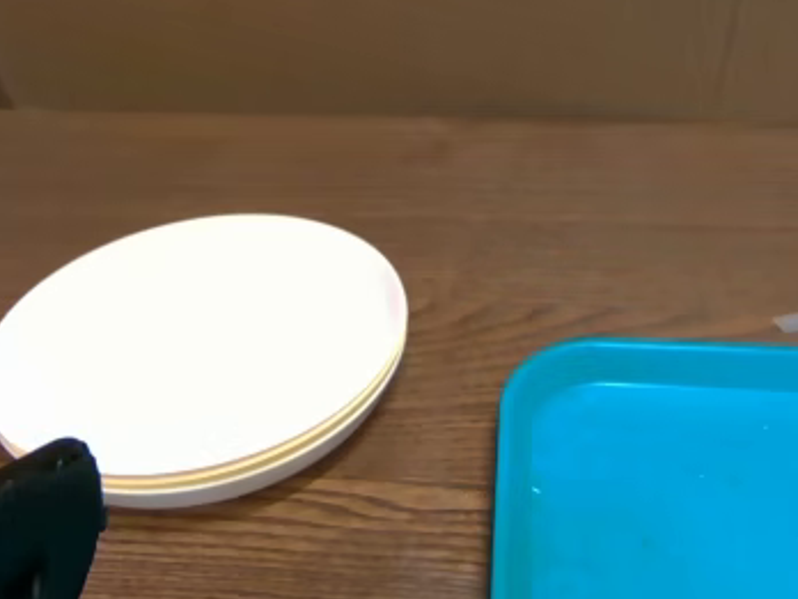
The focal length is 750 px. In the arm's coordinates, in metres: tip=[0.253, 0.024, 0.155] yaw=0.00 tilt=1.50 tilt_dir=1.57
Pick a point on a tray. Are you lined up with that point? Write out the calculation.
Tray: pixel (712, 489)
Going straight down, the gripper lands: below the image
Error right in the image: about 0.101 m
Error up in the image: about 0.134 m
Image right, in the arm's axes = (cos(yaw), sin(yaw)) = (cos(0.00), sin(0.00)) = (1.000, 0.000)
Image up, in the arm's axes = (-sin(yaw), cos(yaw)) = (0.000, 1.000)
Move = error right * image right + error up * image up = 0.101 * (1.000, 0.000) + 0.134 * (0.000, 1.000) = (0.101, 0.134) m
New position = tip + move = (0.253, 0.024) + (0.101, 0.134) = (0.354, 0.158) m
Distance to move = sqrt(0.101^2 + 0.134^2) = 0.168 m
Lined up (within 0.02 m)? 0.168 >= 0.02, so no
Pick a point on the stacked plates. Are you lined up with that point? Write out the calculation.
Stacked plates: pixel (193, 352)
Going straight down, the gripper lands: below the image
Error right in the image: about -0.127 m
Error up in the image: about 0.210 m
Image right, in the arm's axes = (cos(yaw), sin(yaw)) = (cos(0.00), sin(0.00)) = (1.000, 0.000)
Image up, in the arm's axes = (-sin(yaw), cos(yaw)) = (0.000, 1.000)
Move = error right * image right + error up * image up = -0.127 * (1.000, 0.000) + 0.210 * (0.000, 1.000) = (-0.127, 0.210) m
New position = tip + move = (0.253, 0.024) + (-0.127, 0.210) = (0.126, 0.234) m
Distance to move = sqrt((-0.127)^2 + 0.210^2) = 0.245 m
Lined up (within 0.02 m)? 0.245 >= 0.02, so no
